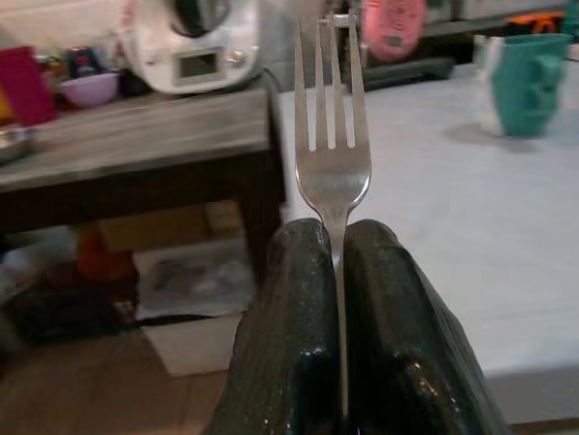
Camera distance of point column 556, row 363? No need to be exact.
~17cm
Camera distance of point column 161, row 75? No need to be exact.
~87cm
Camera distance of point column 480, row 155? No need to be exact.
~37cm
Camera distance of point column 344, row 235? No need to be exact.
~10cm
Camera distance of point column 492, row 42? No need to be exact.
~38cm
Camera distance of point column 275, row 8? No need to be exact.
~106cm
